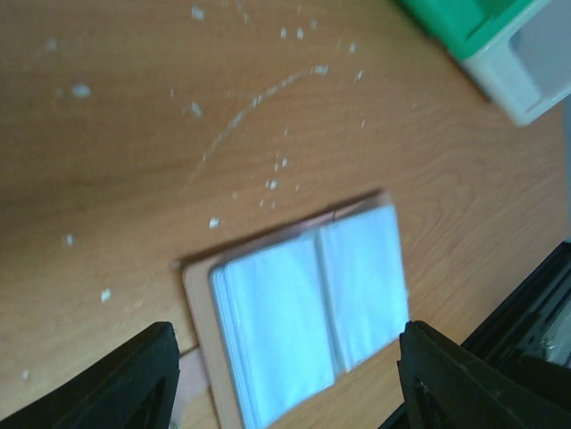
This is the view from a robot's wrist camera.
From the camera, how far is the surface at [401, 292]? 25.3 cm
Which of the surface at [396, 75] or the surface at [38, 266] is the shorter distance from the camera? The surface at [38, 266]
closer to camera: the surface at [405, 378] or the surface at [211, 287]? The surface at [405, 378]
For this image, determine the depth of the surface at [165, 132]. 16.0 cm
How far is the surface at [149, 239] from me, looking through this camera? 15.7 cm
